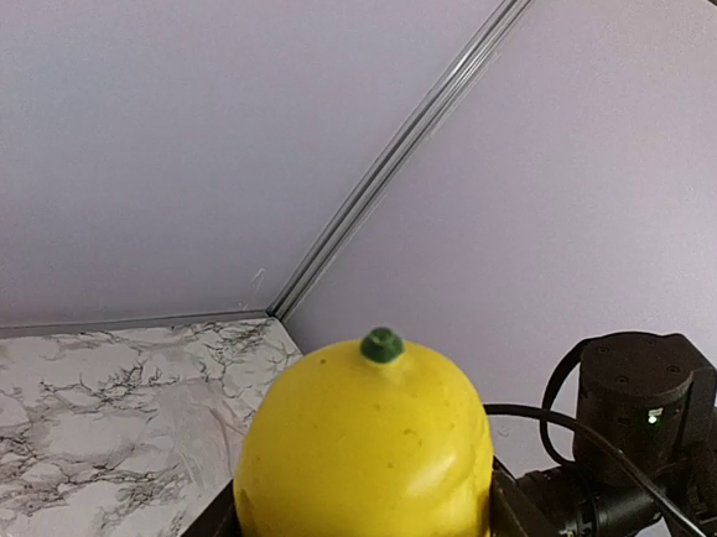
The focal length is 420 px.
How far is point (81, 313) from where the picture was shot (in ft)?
1.605

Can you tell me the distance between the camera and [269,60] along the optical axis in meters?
0.431

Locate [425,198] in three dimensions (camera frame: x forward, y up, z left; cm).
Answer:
(68.6, 11.7, -11.1)

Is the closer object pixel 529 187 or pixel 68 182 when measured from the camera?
pixel 68 182

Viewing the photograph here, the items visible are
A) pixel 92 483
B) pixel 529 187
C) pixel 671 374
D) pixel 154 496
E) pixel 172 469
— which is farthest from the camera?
pixel 529 187

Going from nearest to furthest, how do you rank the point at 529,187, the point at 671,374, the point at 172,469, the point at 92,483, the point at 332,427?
the point at 332,427 < the point at 671,374 < the point at 92,483 < the point at 172,469 < the point at 529,187

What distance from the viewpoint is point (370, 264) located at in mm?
741

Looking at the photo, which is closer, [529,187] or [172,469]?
[172,469]

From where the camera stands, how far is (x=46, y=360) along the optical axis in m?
0.406

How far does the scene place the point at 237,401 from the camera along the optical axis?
1.880 ft

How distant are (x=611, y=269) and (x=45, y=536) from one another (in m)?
0.745

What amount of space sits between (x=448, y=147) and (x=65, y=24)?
0.575 meters

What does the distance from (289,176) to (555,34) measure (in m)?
0.492

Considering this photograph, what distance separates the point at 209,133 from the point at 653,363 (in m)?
0.473

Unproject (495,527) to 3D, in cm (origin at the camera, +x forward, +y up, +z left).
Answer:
(7.7, -5.7, -3.0)

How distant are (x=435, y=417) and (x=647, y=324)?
1.868 ft

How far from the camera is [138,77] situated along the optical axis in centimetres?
34.3

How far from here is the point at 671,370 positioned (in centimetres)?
14.3

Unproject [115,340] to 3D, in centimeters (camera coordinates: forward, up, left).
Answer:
(50.7, -9.8, 33.7)

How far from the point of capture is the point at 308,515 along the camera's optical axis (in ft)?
0.206

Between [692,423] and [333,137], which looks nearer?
[692,423]

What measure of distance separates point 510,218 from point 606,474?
1.599ft

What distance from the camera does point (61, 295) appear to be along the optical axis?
17.51 inches
